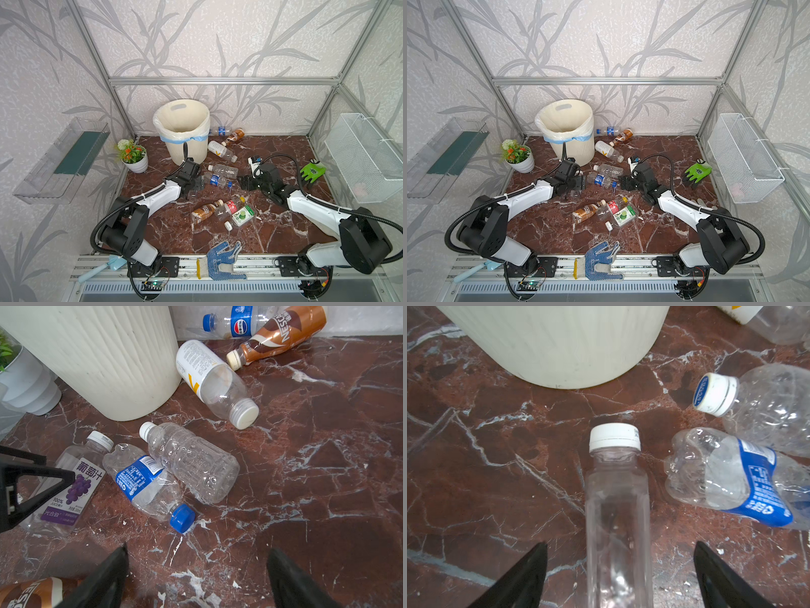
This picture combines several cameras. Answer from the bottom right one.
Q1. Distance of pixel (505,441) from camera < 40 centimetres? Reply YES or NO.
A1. YES.

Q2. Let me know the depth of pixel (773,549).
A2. Roughly 15 centimetres.

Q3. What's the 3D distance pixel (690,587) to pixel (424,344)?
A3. Roughly 35 centimetres.

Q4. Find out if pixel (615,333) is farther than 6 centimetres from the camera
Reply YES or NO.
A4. YES.

